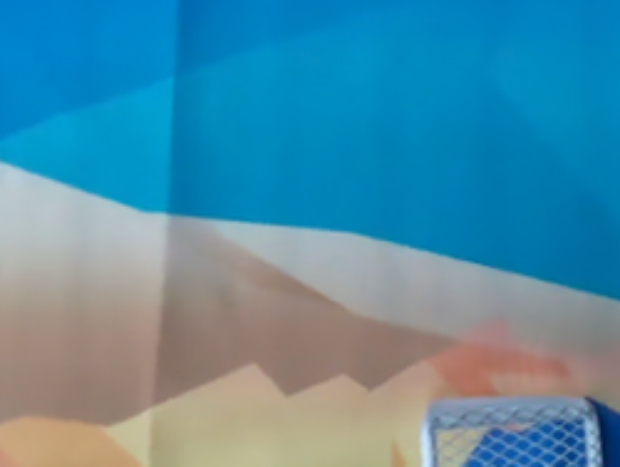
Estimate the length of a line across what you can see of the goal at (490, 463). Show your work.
Physical span ≈ 6.3 cm
Endpoints: (425, 463), (601, 463)
Apparent span = 601 − 425 = 176 px
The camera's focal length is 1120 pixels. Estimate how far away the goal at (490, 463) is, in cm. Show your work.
Distance from the camera = focal length × physical span ÷ apparent span = 1120 × 6.3 ÷ 176 = 40.1 cm
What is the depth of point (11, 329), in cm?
40.7
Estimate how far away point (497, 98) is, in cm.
41.8
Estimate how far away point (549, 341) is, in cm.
40.7
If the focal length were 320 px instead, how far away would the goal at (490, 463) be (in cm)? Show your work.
Distance from the camera = focal length × physical span ÷ apparent span = 320 × 6.3 ÷ 176 = 11.5 cm
